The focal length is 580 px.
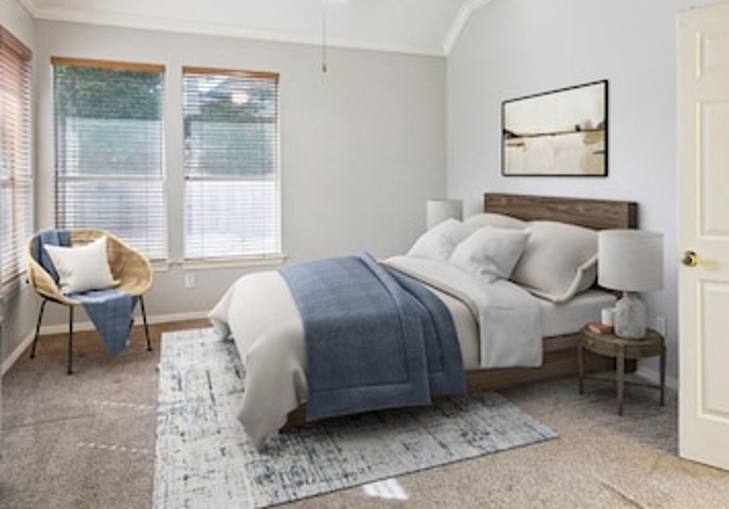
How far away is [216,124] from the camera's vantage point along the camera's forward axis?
17.6 ft

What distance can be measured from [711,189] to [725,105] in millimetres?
388

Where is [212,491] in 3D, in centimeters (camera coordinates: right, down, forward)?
(-64, 99, 261)

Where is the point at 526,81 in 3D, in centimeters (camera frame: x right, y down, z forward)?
(138, -148, 474)

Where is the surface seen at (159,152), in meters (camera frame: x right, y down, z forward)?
(-1.85, -0.94, 5.20)

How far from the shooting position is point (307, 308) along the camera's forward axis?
3.16 m

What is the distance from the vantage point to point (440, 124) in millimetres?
6173

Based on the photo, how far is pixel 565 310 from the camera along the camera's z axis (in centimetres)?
362

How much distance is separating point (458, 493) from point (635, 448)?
1.00m

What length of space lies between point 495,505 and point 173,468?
1.44 meters

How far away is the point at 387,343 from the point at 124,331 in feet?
6.89

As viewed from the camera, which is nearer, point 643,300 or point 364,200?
point 643,300

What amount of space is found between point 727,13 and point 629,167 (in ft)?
4.55

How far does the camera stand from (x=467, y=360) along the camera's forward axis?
10.8 ft

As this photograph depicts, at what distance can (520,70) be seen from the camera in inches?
190

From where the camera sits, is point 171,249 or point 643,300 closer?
point 643,300

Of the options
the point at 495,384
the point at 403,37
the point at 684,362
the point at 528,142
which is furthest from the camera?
the point at 403,37

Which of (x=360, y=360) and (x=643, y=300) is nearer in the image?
(x=360, y=360)

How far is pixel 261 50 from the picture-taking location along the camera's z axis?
537 centimetres

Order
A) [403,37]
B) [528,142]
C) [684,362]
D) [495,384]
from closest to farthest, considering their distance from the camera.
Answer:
[684,362] → [495,384] → [528,142] → [403,37]

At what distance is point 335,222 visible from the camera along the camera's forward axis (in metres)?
5.91

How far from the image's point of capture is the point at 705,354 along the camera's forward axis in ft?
9.01

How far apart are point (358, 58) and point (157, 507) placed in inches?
178
